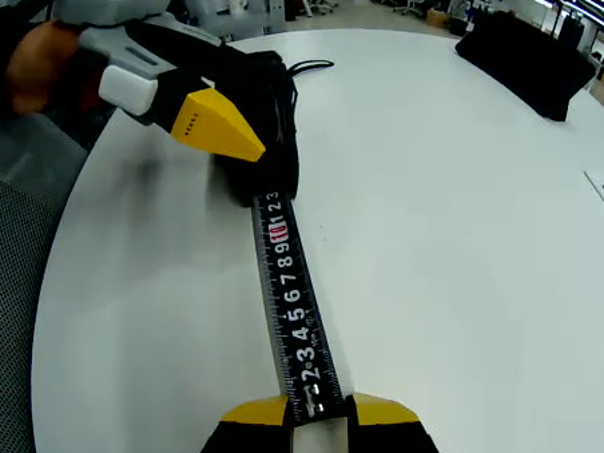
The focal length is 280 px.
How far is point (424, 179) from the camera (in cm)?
19.0
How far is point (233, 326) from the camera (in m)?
0.143
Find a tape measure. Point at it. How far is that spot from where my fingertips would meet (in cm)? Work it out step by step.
Where the fingertips would meet: at (320, 392), depth ≈ 12.5 cm
Tape measure: at (298, 341), depth ≈ 12.4 cm
Ahead = object depth - fingertip depth = 12.4 - 12.5 = -0.1 cm
Right of the fingertips ≈ -1.0 cm
Down from the fingertips ≈ -2.7 cm
Total distance = √(ahead² + right² + down²) = √((-0.1)² + (-1.0)² + (-2.7)²) = 2.9 cm
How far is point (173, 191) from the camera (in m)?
0.195
